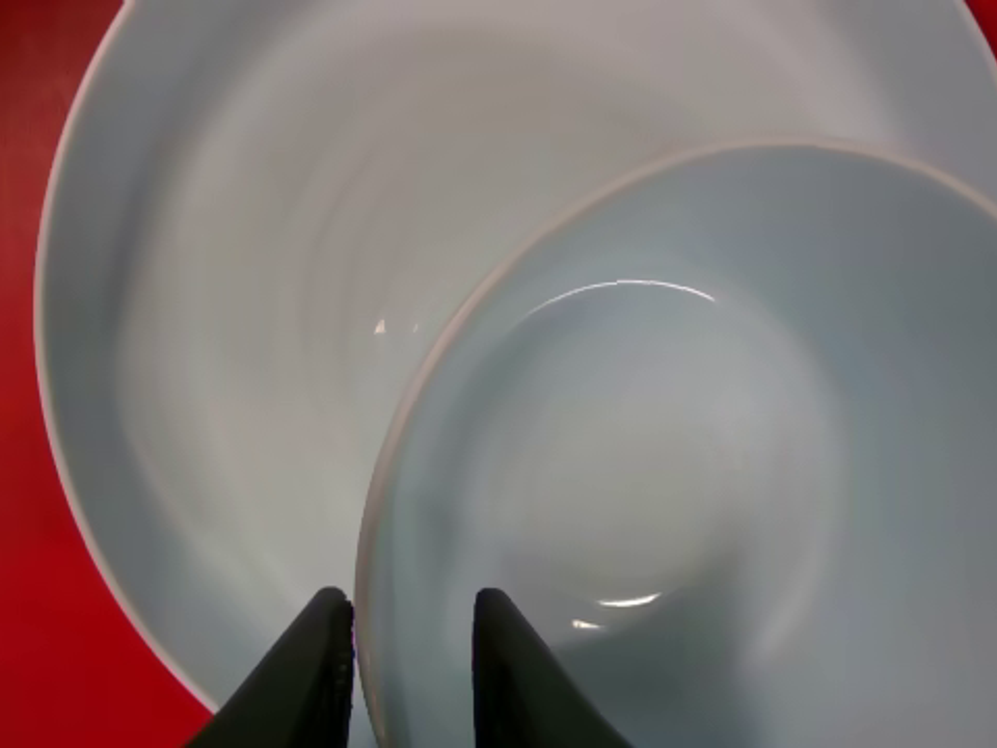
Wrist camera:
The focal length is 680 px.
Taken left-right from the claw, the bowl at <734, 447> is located 0.06 metres to the right.
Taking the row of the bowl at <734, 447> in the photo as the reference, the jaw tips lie below it.
